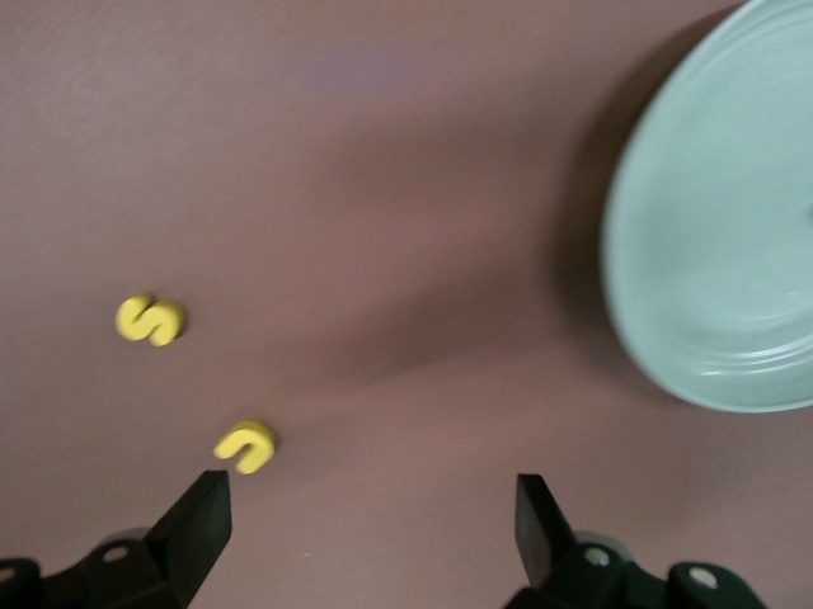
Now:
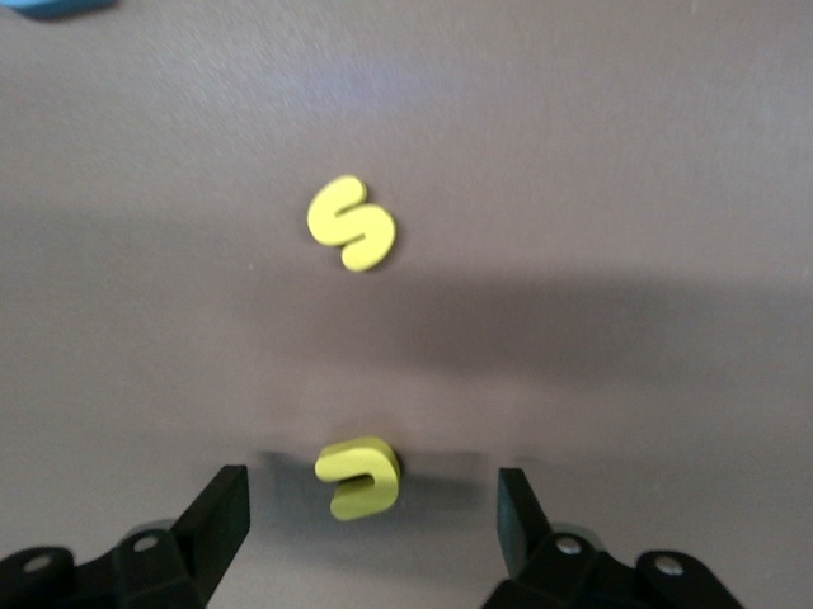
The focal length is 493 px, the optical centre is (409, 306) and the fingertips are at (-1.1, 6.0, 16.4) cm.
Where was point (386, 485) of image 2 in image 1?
[263, 445]
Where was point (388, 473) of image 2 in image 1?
[260, 439]
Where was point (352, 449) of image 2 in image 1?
[233, 433]
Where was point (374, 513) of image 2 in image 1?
[263, 464]
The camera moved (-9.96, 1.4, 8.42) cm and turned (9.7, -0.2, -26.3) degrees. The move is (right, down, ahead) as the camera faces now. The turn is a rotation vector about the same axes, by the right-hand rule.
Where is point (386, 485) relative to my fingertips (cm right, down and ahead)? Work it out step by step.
Same point in image 1: (263, 445)
Lens distortion: small
Corrected for the turn = (263, 445) rotated by (-9.7, 0.2, 26.3) degrees = (189, 452)
Parallax in x = 189 - 386 = -197 px
Pixels from centre = 189 - 409 = -220 px
Depth = (focal length * move right - pixels from centre * move ahead) / parallax = (493 * (-9.96) - (-220) * 8.42) / (-197) = (-4910.28 - (-1852.4)) / (-197) = -3057.88 / (-197) = 15.5 cm
Right of the camera = (x - centre x) * depth / focal length = (386 - 409) * 15.5 / 493 = -0.7 cm
Down from the camera = (y - centre y) * depth / focal length = (485 - 306) * 15.5 / 493 = 5.6 cm
From the fingertips = (right, down, depth) - fingertips = (-0.7, 5.6, 15.5) - (-1.1, 6.0, 16.4) = (0.4, -0.4, -0.9) cm
Is that point where the fingertips would close? yes
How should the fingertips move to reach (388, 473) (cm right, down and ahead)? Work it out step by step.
Same point in image 1: (260, 439)
Lens distortion: small
Corrected for the turn = (260, 439) rotated by (-9.7, 0.2, 26.3) degrees = (190, 445)
Parallax in x = 190 - 388 = -198 px
Pixels from centre = 190 - 409 = -219 px
Depth = (focal length * move right - pixels from centre * move ahead) / parallax = (493 * (-9.96) - (-219) * 8.42) / (-198) = (-4910.28 - (-1843.98)) / (-198) = -3066.3 / (-198) = 15.5 cm
Right of the camera = (x - centre x) * depth / focal length = (388 - 409) * 15.5 / 493 = -0.7 cm
Down from the camera = (y - centre y) * depth / focal length = (473 - 306) * 15.5 / 493 = 5.3 cm
From the fingertips = (right, down, depth) - fingertips = (-0.7, 5.3, 15.5) - (-1.1, 6.0, 16.4) = (0.4, -0.7, -0.9) cm
Is that point where the fingertips would close? yes
